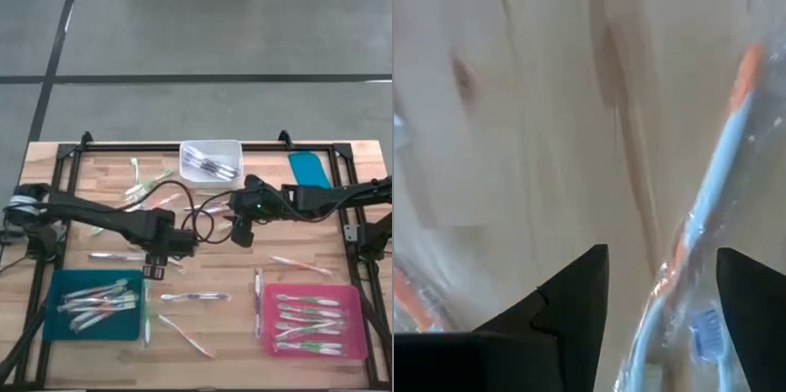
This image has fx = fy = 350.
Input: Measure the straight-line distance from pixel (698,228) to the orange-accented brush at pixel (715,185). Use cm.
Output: 2.1 cm
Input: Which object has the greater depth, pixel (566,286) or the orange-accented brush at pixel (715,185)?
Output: the orange-accented brush at pixel (715,185)
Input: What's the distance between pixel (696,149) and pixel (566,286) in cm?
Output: 8.7 cm
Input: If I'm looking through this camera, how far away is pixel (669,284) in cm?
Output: 16.3 cm
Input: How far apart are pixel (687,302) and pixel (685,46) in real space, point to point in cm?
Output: 11.2 cm
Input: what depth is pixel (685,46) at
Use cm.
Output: 13.0 cm
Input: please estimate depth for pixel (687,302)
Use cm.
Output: 16.3 cm
